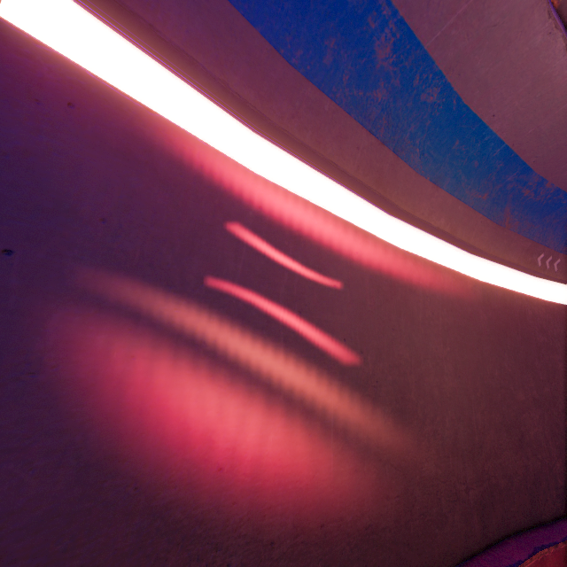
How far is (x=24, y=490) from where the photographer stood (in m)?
2.16

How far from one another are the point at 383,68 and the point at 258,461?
647cm

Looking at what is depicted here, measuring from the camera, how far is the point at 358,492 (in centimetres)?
449

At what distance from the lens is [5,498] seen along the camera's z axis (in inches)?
82.1

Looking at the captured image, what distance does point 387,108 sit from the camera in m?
5.36

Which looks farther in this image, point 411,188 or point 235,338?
point 411,188

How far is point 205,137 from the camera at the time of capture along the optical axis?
419 centimetres

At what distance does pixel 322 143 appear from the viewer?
4.85m

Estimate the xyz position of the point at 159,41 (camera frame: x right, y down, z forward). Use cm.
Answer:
(-145, -283, 331)

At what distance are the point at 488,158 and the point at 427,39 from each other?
11.6ft

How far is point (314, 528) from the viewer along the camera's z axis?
388 centimetres

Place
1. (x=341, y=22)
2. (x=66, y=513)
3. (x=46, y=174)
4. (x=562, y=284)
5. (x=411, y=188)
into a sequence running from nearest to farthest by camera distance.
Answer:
1. (x=66, y=513)
2. (x=46, y=174)
3. (x=341, y=22)
4. (x=411, y=188)
5. (x=562, y=284)

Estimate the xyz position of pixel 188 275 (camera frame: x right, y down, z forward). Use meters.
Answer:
(-1.12, -0.10, 3.33)

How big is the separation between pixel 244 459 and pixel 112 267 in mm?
2673

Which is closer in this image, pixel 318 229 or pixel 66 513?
pixel 66 513

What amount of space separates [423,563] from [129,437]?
5867 mm

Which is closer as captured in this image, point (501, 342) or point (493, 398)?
point (493, 398)

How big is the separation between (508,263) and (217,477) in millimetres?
10245

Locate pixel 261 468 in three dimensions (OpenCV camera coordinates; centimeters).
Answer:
(-27, 232, 356)

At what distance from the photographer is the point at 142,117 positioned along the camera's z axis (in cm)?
317

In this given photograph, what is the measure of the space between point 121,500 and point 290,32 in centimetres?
598

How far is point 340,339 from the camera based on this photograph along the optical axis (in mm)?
4848

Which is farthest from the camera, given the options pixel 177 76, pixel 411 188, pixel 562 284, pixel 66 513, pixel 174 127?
pixel 562 284
